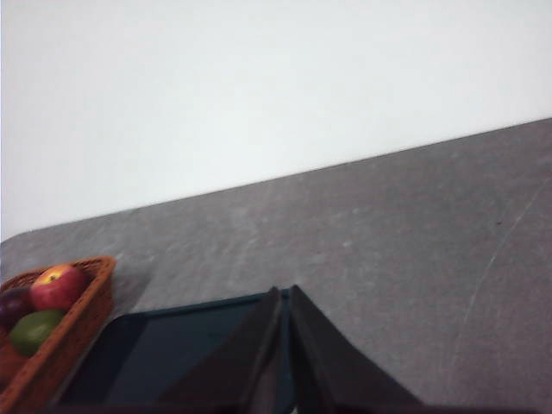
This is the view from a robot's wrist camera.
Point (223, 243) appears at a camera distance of 24.6 in.
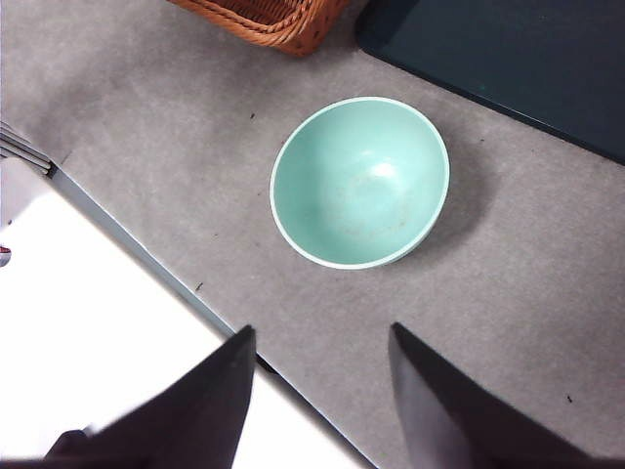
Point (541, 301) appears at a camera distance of 11.1 in.
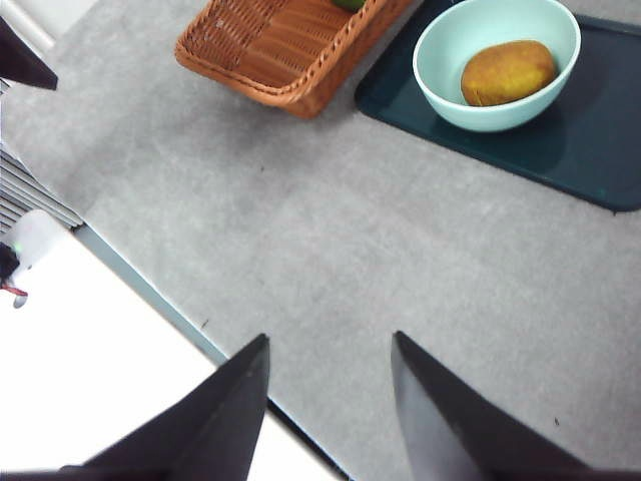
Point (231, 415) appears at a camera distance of 3.5 in.
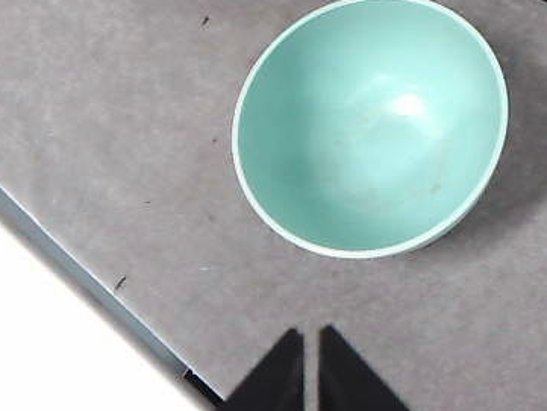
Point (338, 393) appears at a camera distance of 3.8 in.
